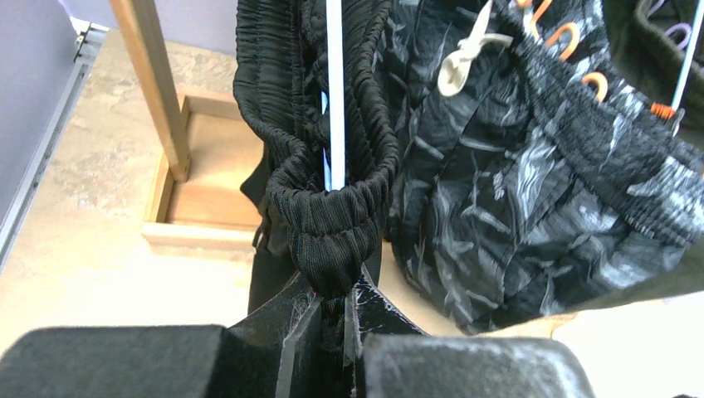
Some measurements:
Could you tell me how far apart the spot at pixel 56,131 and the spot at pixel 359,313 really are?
25.1 inches
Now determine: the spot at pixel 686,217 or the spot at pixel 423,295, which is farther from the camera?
The spot at pixel 423,295
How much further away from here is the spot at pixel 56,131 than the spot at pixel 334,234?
16.6 inches
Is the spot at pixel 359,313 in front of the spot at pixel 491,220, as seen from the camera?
Yes
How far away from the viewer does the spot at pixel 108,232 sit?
19.1 inches
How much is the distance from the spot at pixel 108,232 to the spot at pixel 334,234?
20.1 inches
